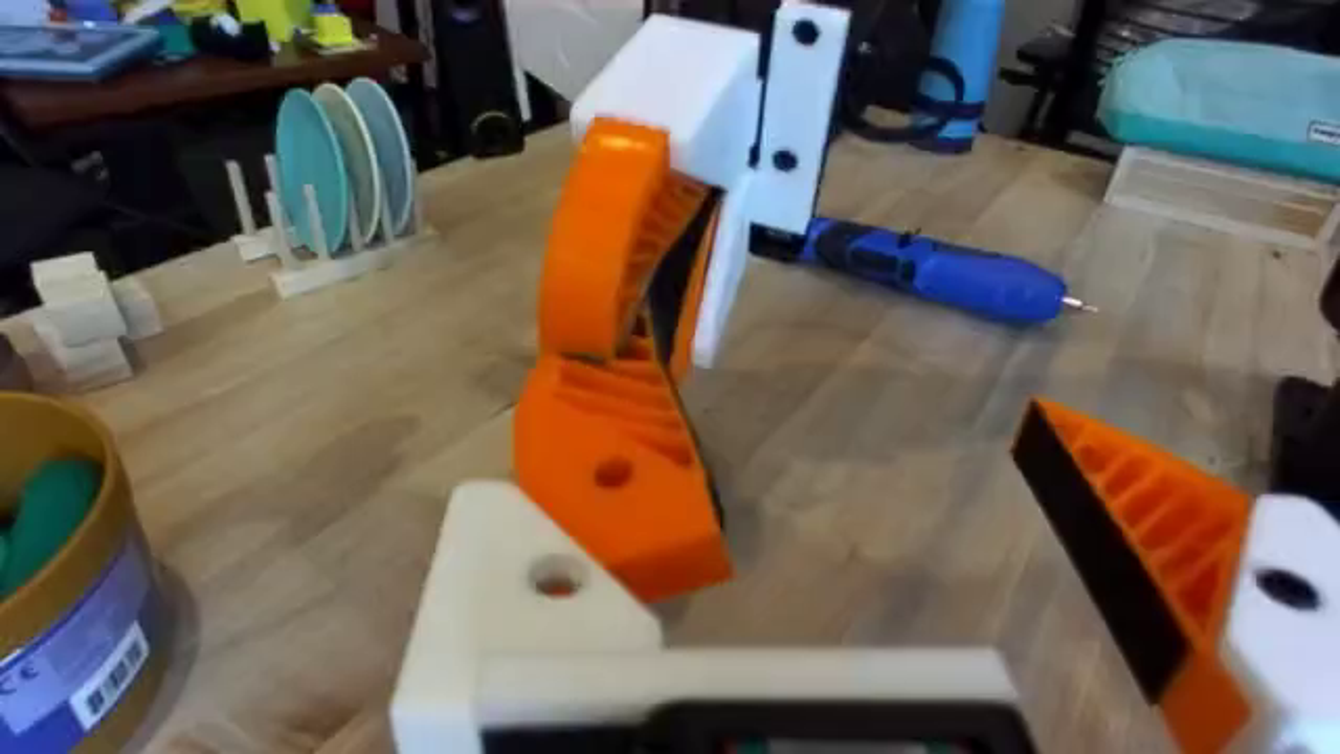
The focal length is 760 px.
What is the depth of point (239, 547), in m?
0.358
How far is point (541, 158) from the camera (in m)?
0.776
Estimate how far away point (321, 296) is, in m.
0.541
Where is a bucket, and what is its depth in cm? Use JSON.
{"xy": [86, 614], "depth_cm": 24.1}
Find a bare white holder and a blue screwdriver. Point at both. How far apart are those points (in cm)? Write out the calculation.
Bare white holder: at (331, 264), depth ≈ 55.0 cm
Blue screwdriver: at (989, 283), depth ≈ 54.1 cm
Offset across the image ≈ 47.1 cm
Depth offset = 55.0 - 54.1 = 0.9 cm
Distance = sqrt(offset across the image^2 + depth offset^2) = sqrt(47.1^2 + 0.9^2) = 47.1 cm
